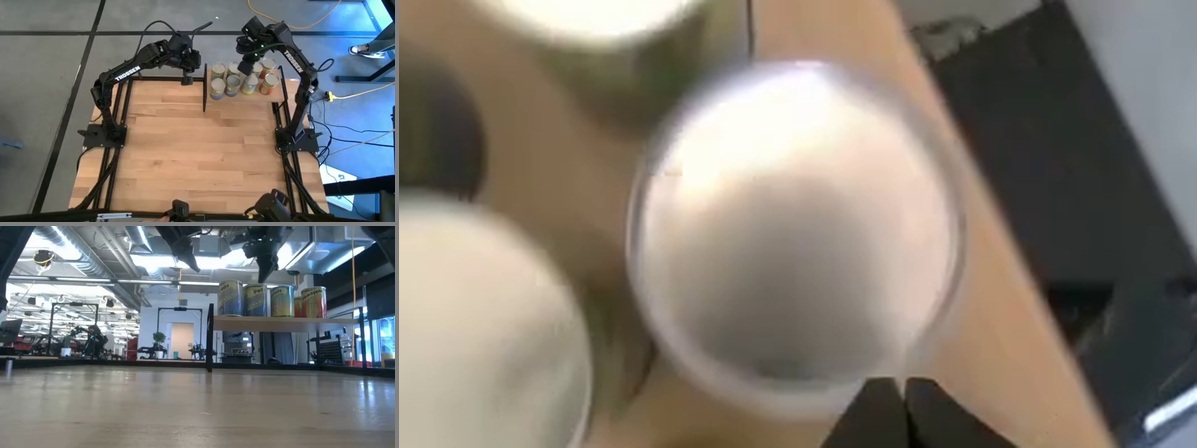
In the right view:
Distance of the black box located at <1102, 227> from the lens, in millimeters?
About 764 mm.

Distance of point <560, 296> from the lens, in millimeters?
About 146 mm.

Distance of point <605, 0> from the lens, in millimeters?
About 150 mm.

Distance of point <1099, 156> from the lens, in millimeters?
About 771 mm.

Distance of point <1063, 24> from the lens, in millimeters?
About 784 mm.

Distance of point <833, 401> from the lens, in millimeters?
About 147 mm.

